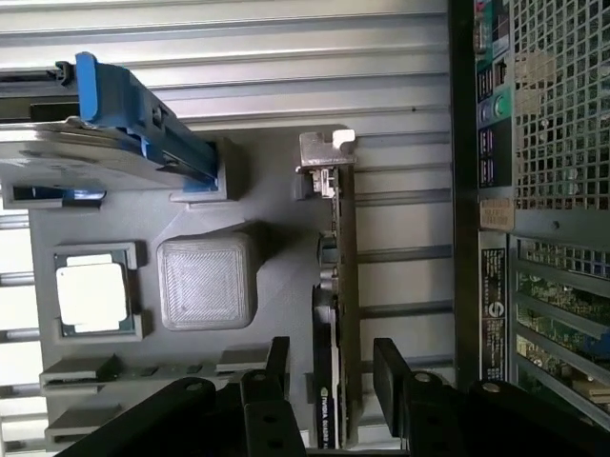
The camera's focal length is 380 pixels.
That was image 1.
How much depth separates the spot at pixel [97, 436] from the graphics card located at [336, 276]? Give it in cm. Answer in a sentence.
The graphics card located at [336, 276] is more remote from the camera than the spot at pixel [97, 436] by 10.0 centimeters.
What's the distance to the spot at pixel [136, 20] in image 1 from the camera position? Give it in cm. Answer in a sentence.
The z-distance from the camera to the spot at pixel [136, 20] in image 1 is 24.8 centimeters.
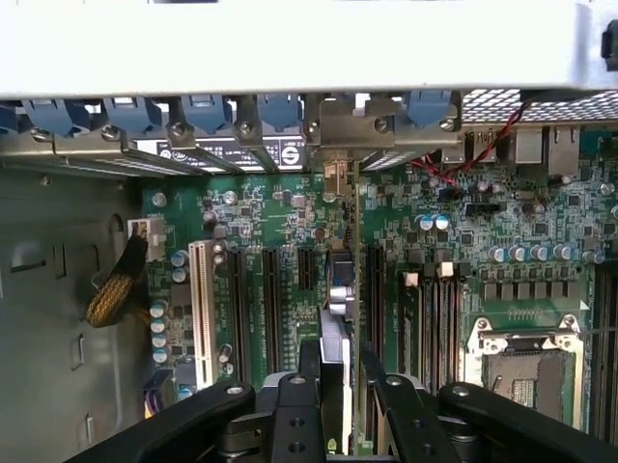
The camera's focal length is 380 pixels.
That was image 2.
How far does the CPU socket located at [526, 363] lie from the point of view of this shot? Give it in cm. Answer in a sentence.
The CPU socket located at [526, 363] is at a depth of 23.4 centimeters.
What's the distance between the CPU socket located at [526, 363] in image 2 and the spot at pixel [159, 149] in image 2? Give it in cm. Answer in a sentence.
The distance separating the CPU socket located at [526, 363] in image 2 and the spot at pixel [159, 149] in image 2 is roughly 24.0 centimeters.
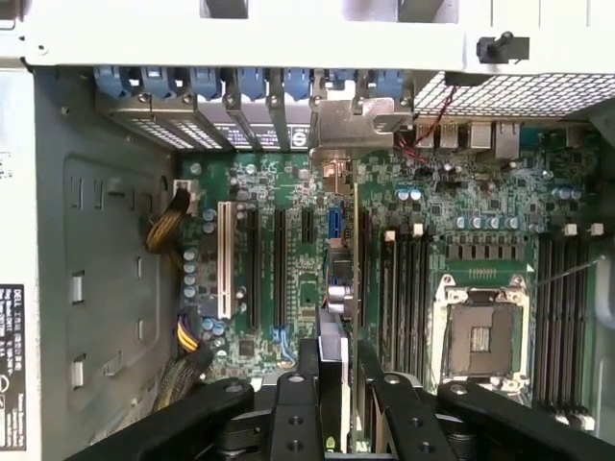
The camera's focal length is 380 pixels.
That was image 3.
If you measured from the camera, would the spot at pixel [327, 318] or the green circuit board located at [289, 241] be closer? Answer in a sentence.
Of the two, the spot at pixel [327, 318] and the green circuit board located at [289, 241], the one nearest the camera is the spot at pixel [327, 318].
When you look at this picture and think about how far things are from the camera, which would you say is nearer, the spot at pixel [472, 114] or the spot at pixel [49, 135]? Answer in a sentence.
Of the spot at pixel [472, 114] and the spot at pixel [49, 135], the shallower in depth is the spot at pixel [49, 135].
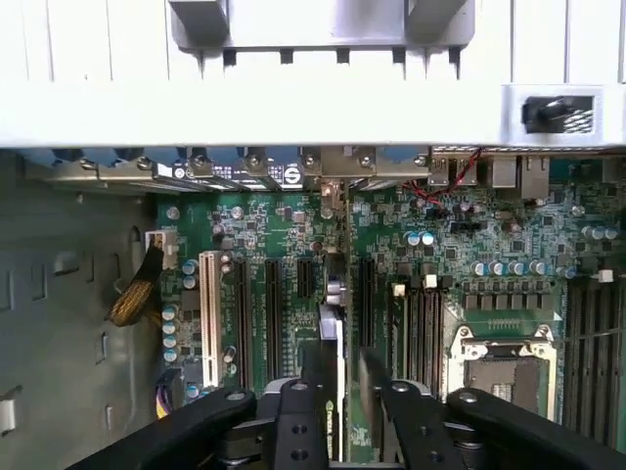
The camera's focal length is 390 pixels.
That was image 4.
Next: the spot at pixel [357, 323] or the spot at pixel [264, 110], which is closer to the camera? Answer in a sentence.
Of the spot at pixel [357, 323] and the spot at pixel [264, 110], the shallower in depth is the spot at pixel [264, 110].
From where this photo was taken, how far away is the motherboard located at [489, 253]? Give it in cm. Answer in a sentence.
Along the camera's viewing axis, the motherboard located at [489, 253] is 25.6 centimeters out.
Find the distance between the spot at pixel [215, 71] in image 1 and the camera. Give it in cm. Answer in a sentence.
From the look of it, the spot at pixel [215, 71] in image 1 is 25.1 centimeters from the camera.
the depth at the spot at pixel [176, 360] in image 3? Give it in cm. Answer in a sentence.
The camera sees the spot at pixel [176, 360] in image 3 at a depth of 22.0 centimeters.
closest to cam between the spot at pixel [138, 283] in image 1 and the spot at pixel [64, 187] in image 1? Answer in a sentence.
Of the spot at pixel [64, 187] in image 1 and the spot at pixel [138, 283] in image 1, the one nearer the lens is the spot at pixel [64, 187] in image 1.
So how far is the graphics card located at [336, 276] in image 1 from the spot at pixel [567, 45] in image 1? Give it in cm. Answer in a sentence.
distance from the graphics card located at [336, 276] in image 1 to the spot at pixel [567, 45] in image 1 is roughly 14.1 centimeters
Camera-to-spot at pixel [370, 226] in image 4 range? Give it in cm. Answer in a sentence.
In camera coordinates, the spot at pixel [370, 226] in image 4 has a depth of 25.3 centimeters.
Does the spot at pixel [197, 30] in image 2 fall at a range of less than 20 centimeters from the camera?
Yes.
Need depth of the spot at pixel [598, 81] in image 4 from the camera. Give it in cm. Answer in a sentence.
From the lens, the spot at pixel [598, 81] in image 4 is about 26.8 centimeters away.
